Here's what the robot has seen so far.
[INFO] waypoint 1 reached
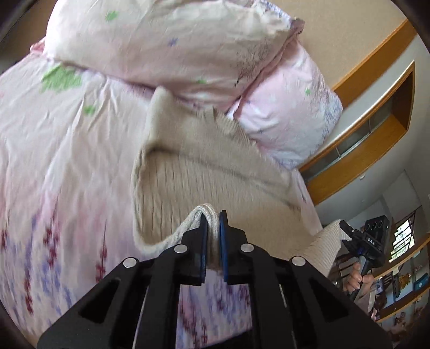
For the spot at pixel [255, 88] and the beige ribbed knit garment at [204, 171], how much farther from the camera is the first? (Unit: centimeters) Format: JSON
{"result_cm": 11.8}

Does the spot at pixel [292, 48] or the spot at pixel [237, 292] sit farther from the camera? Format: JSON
{"result": "spot at pixel [292, 48]"}

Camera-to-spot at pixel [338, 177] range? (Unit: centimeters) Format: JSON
{"result_cm": 151.0}

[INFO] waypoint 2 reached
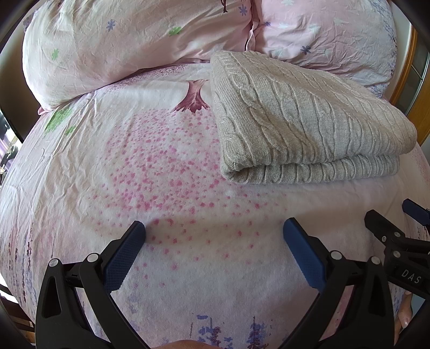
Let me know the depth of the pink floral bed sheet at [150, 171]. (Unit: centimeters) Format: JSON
{"result_cm": 13.5}

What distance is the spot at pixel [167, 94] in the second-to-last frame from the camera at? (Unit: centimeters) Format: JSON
{"result_cm": 29.7}

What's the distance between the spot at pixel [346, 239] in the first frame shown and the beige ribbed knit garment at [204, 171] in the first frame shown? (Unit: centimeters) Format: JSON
{"result_cm": 36.0}

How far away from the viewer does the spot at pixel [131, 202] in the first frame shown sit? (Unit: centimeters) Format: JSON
{"result_cm": 17.0}

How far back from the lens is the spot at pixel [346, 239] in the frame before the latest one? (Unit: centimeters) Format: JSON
{"result_cm": 27.2}

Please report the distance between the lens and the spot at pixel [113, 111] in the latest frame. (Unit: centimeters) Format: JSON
{"result_cm": 20.0}

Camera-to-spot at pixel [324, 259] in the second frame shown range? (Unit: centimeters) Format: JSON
{"result_cm": 6.1}

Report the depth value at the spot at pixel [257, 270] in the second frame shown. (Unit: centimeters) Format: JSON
{"result_cm": 9.1}

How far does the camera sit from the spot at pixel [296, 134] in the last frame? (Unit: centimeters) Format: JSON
{"result_cm": 11.4}

